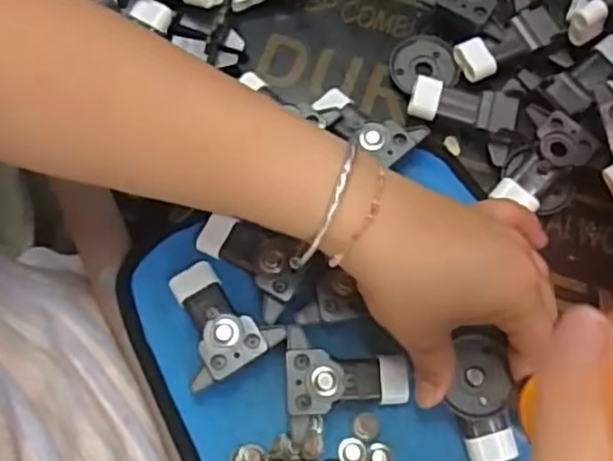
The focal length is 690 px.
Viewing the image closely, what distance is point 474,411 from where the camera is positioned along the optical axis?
349mm

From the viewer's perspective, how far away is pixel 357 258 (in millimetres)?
294

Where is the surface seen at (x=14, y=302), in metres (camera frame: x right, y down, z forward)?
(-0.156, 0.038, 0.372)

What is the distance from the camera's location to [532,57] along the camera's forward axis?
0.423 m

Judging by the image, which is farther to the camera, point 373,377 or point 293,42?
point 293,42

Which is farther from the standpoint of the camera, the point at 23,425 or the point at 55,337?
the point at 55,337

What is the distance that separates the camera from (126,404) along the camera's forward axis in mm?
357

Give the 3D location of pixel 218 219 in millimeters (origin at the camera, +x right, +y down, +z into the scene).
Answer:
(-50, -6, 390)

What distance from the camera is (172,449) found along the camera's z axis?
357 millimetres

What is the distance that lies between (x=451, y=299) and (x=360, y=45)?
8.26 inches

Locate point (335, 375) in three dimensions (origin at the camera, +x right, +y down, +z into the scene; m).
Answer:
(0.015, 0.074, 0.355)

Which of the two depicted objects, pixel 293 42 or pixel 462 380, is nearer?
pixel 462 380

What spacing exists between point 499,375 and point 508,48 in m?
0.200

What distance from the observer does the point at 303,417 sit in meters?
0.359

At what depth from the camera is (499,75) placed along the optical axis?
0.422 m

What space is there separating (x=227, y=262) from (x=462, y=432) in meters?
0.156

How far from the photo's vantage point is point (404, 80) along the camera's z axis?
43.4cm

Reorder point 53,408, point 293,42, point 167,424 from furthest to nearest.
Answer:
1. point 293,42
2. point 167,424
3. point 53,408

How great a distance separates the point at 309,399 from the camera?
0.352 m

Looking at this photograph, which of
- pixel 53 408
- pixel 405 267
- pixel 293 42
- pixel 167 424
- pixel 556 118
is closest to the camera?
pixel 405 267

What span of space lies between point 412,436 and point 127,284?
17.4 centimetres

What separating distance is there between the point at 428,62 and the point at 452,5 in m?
0.036

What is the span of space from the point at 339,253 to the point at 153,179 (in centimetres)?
8.7
